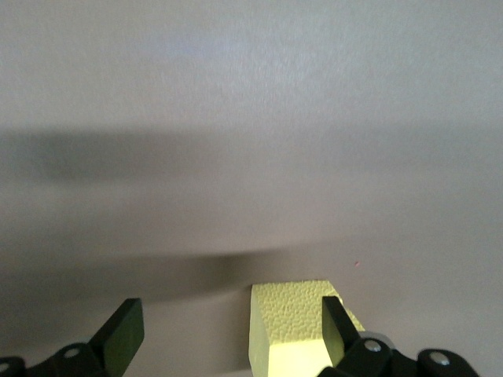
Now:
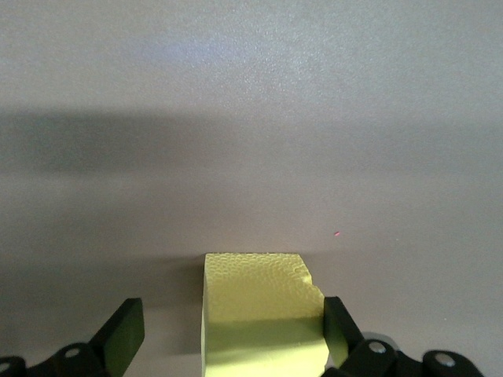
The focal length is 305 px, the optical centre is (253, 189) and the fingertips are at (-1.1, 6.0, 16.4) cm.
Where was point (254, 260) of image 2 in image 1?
[292, 288]
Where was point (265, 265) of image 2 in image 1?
[303, 292]
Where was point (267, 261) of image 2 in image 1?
[304, 289]
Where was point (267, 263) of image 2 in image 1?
[304, 290]
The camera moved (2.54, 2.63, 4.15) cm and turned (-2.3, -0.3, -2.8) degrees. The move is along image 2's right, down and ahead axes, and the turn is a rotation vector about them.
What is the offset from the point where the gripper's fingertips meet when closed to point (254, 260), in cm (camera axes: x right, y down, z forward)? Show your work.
Same point in image 1: (292, 288)
Lens distortion: small
Corrected for the turn = (292, 288) rotated by (2.3, 0.3, 2.8) degrees = (289, 276)
Parallax in x = 289 - 254 = 35 px
Pixels from centre = 289 - 253 = 36 px
Depth = (focal length * move right - pixels from centre * move ahead) / parallax = (305 * 2.54 - 36 * 4.15) / 35 = (774.7 - 149.4) / 35 = 625.3 / 35 = 17.9 cm
Right of the camera = (x - centre x) * depth / focal length = (254 - 253) * 17.9 / 305 = 0.1 cm
Down from the camera = (y - centre y) * depth / focal length = (260 - 189) * 17.9 / 305 = 4.2 cm
Offset = (right, down, depth) - fingertips = (0.1, 4.2, 17.9) - (-1.1, 6.0, 16.4) = (1.2, -1.8, 1.5) cm
Between the fingers? no
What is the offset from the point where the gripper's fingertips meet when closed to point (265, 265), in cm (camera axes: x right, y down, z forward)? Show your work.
Same point in image 1: (303, 292)
Lens distortion: small
Corrected for the turn = (303, 292) rotated by (2.3, 0.3, 2.8) degrees = (299, 281)
Parallax in x = 299 - 265 = 34 px
Pixels from centre = 299 - 253 = 46 px
Depth = (focal length * move right - pixels from centre * move ahead) / parallax = (305 * 2.54 - 46 * 4.15) / 34 = (774.7 - 190.9) / 34 = 583.8 / 34 = 17.2 cm
Right of the camera = (x - centre x) * depth / focal length = (265 - 253) * 17.2 / 305 = 0.7 cm
Down from the camera = (y - centre y) * depth / focal length = (265 - 189) * 17.2 / 305 = 4.3 cm
Offset = (right, down, depth) - fingertips = (0.7, 4.3, 17.2) - (-1.1, 6.0, 16.4) = (1.8, -1.7, 0.8) cm
Between the fingers? maybe
